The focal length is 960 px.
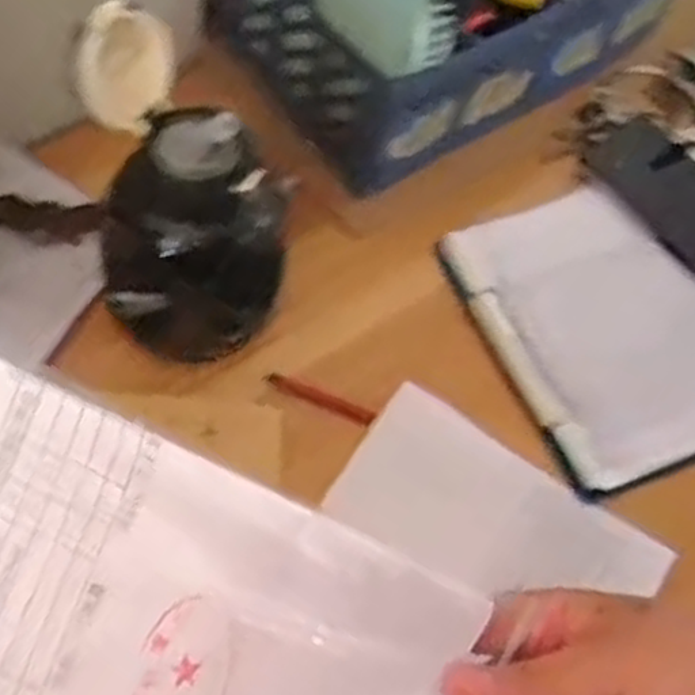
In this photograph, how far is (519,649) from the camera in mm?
368

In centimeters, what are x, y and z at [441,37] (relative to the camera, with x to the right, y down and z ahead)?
(5.8, -20.5, 66.1)

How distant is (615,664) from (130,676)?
0.167m

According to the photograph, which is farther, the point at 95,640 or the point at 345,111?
the point at 345,111

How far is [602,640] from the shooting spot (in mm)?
355

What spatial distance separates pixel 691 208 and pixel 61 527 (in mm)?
660

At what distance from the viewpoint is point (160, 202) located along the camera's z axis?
0.568 m

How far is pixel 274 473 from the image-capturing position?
0.681m

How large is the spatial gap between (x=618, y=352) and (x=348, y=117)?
0.265 meters

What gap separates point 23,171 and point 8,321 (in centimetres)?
12.0

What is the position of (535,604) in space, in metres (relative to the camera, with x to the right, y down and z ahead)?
(0.065, 0.094, 0.370)

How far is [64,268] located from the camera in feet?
2.298

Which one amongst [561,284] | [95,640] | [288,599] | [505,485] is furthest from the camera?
[561,284]

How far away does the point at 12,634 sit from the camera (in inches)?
10.31

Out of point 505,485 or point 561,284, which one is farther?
point 561,284

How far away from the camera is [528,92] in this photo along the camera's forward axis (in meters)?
0.806

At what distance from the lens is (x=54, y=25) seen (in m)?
0.606

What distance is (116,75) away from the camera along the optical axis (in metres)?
0.540

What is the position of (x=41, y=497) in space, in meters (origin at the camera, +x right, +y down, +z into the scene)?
(-0.090, 0.044, 0.271)

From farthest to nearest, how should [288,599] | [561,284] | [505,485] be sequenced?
[561,284] > [505,485] > [288,599]

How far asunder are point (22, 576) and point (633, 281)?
0.624 meters

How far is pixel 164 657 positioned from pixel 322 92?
20.96 inches

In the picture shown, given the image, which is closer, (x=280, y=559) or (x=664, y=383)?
(x=280, y=559)
